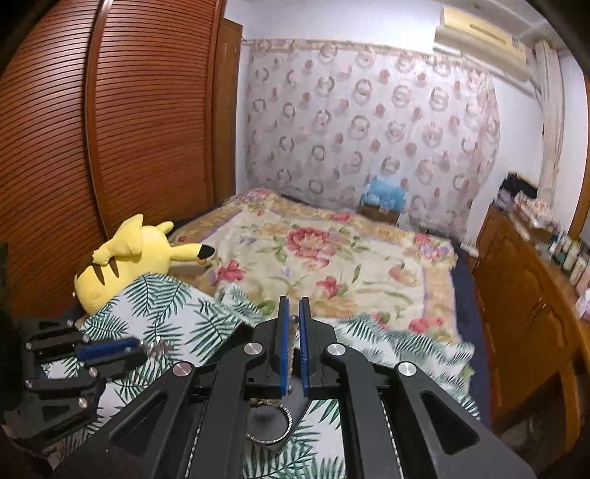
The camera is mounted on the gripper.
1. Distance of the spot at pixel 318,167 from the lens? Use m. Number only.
1.966
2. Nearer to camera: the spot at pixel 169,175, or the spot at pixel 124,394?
spot at pixel 124,394
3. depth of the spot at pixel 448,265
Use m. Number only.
1.004
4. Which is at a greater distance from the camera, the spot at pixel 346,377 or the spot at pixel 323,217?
spot at pixel 323,217
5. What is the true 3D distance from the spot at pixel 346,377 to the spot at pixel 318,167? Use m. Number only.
2.064
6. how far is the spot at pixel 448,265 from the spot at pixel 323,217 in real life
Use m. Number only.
0.775
